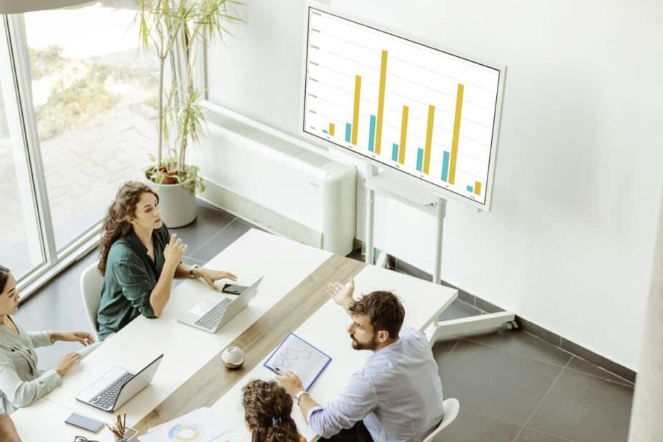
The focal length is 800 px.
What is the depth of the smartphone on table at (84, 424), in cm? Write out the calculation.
Edge pixels: (67, 417), (102, 428)
Actual size ≈ 14.3 cm
Size in the image = √((102 − 67)² + (428 − 417)²) = 37 px
Distance = focal length × actual size / size in the image = 800 × 14.3 / 37 = 309.2 cm
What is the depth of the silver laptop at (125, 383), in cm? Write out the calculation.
Edge pixels: (93, 407), (163, 354)
Actual size ≈ 36.1 cm
Size in the image = √((163 − 93)² + (407 − 354)²) = 88 px
Distance = focal length × actual size / size in the image = 800 × 36.1 / 88 = 328.2 cm
